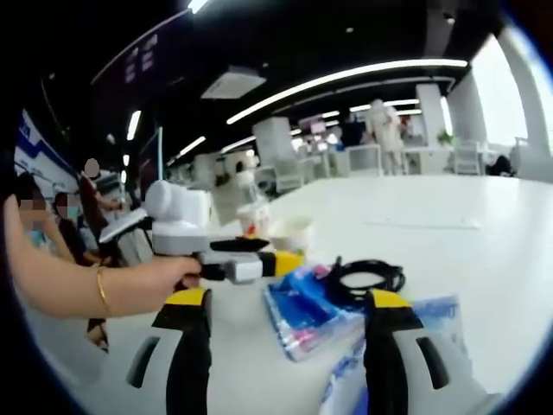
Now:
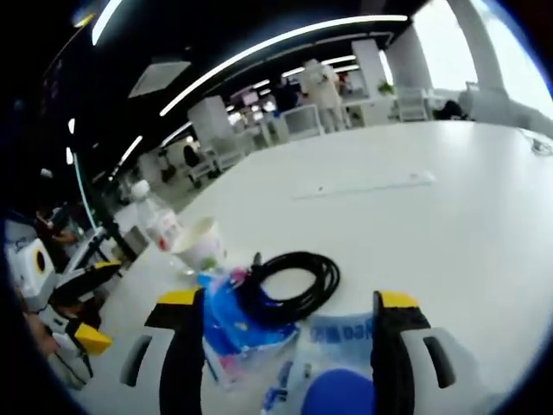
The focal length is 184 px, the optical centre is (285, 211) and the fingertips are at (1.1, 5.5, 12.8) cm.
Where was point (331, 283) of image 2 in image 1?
[400, 282]
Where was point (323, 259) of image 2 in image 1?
[393, 269]
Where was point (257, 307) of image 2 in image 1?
[337, 294]
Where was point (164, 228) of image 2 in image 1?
[259, 217]
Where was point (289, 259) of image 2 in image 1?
[364, 265]
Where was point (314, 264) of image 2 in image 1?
[385, 271]
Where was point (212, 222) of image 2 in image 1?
[309, 223]
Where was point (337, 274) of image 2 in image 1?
[402, 279]
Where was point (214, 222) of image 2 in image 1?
[311, 223]
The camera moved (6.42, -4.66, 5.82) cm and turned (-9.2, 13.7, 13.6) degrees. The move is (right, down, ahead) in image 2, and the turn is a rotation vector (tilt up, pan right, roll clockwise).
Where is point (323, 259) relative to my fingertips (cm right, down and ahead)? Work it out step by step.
In image 1: (393, 269)
Lens distortion: noticeable, but triangulation still works here
Corrected for the turn = (393, 269) rotated by (9.2, -13.7, -13.6) degrees = (344, 215)
Parallax in y = 215 - 259 = -44 px
Pixels from centre = 215 - 211 = 4 px
Depth = (focal length * move down - pixels from centre * move ahead) / parallax = (184 * (-4.66) - 4 * 5.82) / (-44) = (-857.44 - 23.28) / (-44) = -880.72 / (-44) = 20.0 cm
Right of the camera ~ 4.3 cm
Down from the camera ~ 5.5 cm
From the fingertips = (right, down, depth) - fingertips = (4.3, 5.5, 20.0) - (1.1, 5.5, 12.8) = (3.2, 0.0, 7.2) cm
Would closing now pinch that exact spot? no
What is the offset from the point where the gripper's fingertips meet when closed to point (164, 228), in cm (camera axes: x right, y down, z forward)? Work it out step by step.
In image 1: (259, 217)
Lens distortion: too large to triangulate
Depth by eye ~ 23.5 cm
Right of the camera ~ -18.4 cm
Down from the camera ~ 2.6 cm
From the fingertips = (right, down, depth) - fingertips = (-18.4, 2.6, 23.5) - (1.1, 5.5, 12.8) = (-19.5, -2.9, 10.7) cm
Would closing now pinch that exact spot? no
